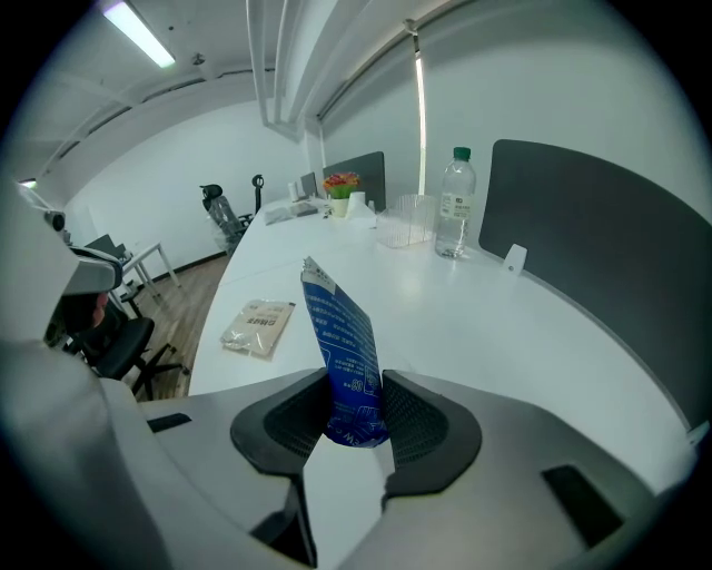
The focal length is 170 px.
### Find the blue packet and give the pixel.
[342, 357]

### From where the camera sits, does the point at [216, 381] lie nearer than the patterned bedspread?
not in the image

